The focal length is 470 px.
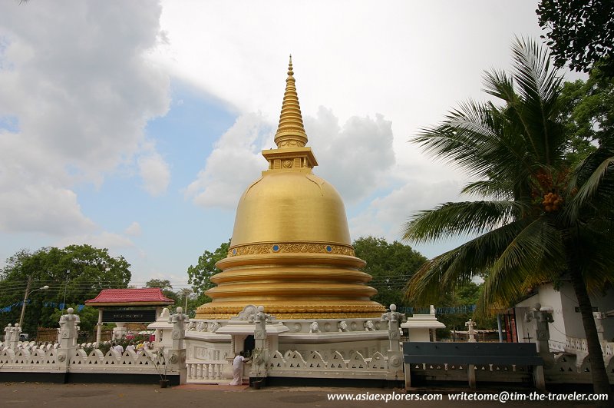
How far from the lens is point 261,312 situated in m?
14.8

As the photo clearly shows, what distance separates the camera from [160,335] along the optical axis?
25750 mm

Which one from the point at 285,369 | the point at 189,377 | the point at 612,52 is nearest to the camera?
the point at 612,52

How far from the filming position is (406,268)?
46.9 metres

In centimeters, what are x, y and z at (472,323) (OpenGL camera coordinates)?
(1038, -747, -2980)

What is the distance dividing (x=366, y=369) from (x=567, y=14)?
1000 centimetres

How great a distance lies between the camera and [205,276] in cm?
4634

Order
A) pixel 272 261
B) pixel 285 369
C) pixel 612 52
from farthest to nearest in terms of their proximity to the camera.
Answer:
pixel 272 261 > pixel 285 369 > pixel 612 52

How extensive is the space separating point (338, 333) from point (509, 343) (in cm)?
680

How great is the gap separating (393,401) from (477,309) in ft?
10.8

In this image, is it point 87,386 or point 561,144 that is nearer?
point 561,144

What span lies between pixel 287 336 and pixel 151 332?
86.6 feet

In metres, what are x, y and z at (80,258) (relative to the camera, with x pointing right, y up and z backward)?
(-24.00, -5.77, -50.22)

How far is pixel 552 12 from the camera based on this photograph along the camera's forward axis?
9609mm

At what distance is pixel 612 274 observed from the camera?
35.0 ft

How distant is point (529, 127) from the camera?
10.9 m

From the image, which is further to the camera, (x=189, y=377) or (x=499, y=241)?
(x=189, y=377)

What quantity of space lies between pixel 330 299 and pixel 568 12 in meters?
13.4

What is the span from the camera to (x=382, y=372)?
13266 millimetres

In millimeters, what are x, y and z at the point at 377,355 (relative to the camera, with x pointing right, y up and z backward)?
(2135, -4597, -14430)

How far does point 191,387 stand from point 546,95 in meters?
12.1

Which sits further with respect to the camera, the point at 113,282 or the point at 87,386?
the point at 113,282

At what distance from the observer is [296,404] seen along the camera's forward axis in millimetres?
11102
